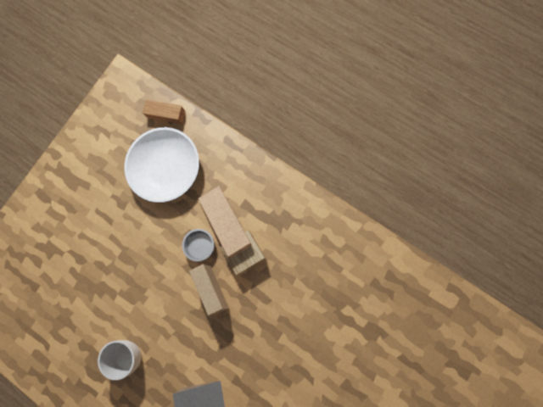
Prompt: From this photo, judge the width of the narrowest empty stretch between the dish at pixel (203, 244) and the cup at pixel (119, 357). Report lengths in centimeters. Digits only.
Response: 16.3

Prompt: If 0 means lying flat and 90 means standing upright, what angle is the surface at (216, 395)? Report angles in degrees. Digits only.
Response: 40

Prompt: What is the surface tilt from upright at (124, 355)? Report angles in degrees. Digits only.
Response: 90

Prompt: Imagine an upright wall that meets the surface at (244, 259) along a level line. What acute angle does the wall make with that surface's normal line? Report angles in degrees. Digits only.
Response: 0

